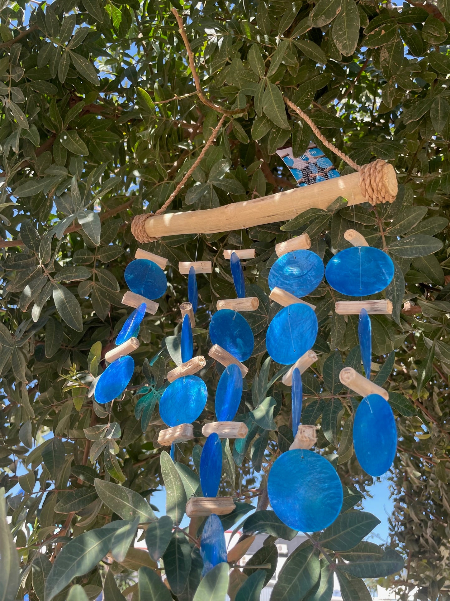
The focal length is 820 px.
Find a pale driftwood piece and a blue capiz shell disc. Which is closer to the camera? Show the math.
Pale driftwood piece: pixel (267, 208), depth ≈ 83.1 cm
Blue capiz shell disc: pixel (374, 435), depth ≈ 63.8 cm
Depths: 63.8 < 83.1
Closer to the camera: blue capiz shell disc
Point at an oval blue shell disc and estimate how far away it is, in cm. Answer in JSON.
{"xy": [305, 490], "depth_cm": 64.0}
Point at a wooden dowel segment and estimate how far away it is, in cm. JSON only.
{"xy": [364, 304], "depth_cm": 70.4}
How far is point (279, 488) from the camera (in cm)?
64.9
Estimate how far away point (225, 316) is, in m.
0.792
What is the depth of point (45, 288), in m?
0.952
